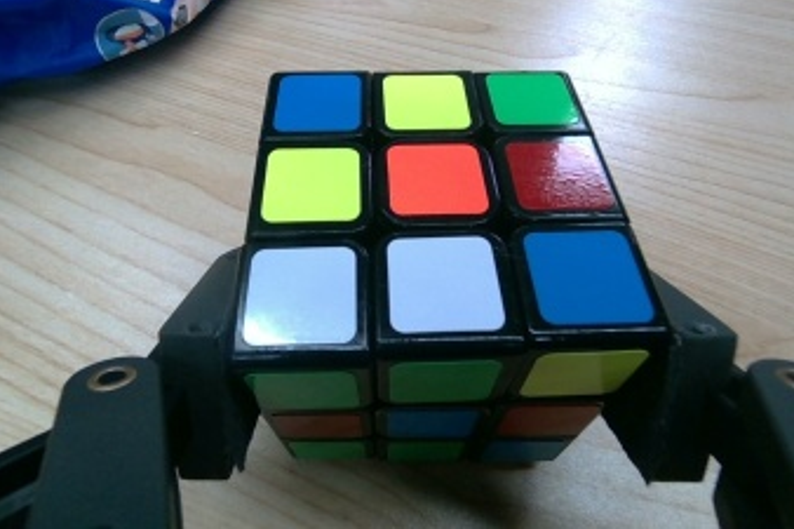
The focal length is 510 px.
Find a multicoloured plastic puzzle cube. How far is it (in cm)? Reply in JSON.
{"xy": [452, 313], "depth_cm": 6.3}
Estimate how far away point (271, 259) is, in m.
0.068
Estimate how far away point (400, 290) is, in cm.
6.5
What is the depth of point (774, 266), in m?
0.139
